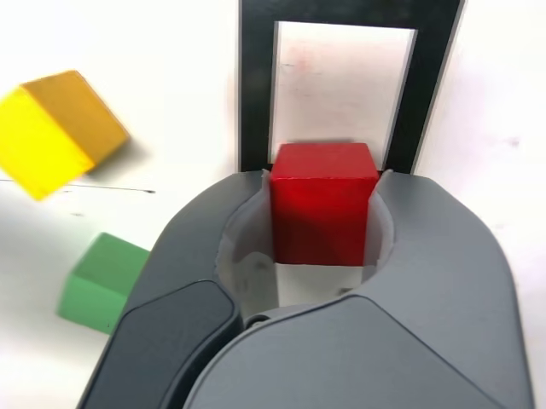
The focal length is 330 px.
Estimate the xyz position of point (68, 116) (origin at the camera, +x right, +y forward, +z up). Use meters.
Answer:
(-0.088, 0.144, 0.039)

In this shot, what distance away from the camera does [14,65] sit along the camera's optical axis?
0.163 metres

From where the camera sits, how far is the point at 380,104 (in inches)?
6.53

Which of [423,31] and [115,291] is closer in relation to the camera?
[423,31]

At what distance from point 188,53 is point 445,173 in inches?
5.85

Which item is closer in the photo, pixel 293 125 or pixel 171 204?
pixel 293 125

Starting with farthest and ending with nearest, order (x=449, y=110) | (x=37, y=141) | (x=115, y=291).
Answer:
(x=115, y=291) → (x=449, y=110) → (x=37, y=141)

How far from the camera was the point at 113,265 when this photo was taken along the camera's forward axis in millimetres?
198

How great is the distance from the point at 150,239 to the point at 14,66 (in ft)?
0.380

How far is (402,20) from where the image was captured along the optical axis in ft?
0.481

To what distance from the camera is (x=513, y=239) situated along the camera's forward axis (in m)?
0.203

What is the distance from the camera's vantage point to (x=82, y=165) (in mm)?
145

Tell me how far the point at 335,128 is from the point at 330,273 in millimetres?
101

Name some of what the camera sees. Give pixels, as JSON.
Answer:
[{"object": "red cube", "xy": [320, 221]}]

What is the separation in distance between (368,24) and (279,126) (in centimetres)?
6.2

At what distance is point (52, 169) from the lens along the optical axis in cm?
14.7

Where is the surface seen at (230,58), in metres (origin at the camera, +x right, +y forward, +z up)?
(-0.019, 0.158, 0.070)

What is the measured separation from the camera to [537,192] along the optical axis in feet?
0.612
